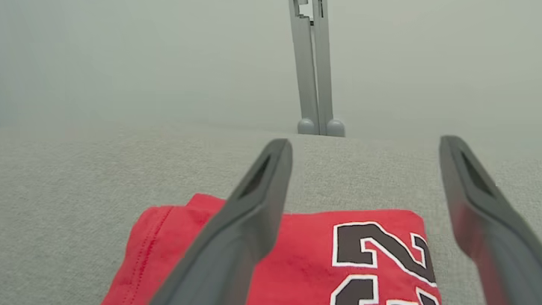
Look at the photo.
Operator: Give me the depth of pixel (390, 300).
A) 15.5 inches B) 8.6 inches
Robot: B
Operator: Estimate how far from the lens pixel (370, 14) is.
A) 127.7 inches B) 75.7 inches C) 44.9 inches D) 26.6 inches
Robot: D
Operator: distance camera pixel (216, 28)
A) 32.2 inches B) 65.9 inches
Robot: A
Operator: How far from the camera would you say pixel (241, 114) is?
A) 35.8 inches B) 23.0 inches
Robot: A
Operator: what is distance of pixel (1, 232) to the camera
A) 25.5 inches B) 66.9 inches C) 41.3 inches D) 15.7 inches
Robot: D
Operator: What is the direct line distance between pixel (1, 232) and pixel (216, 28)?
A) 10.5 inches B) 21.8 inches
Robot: B
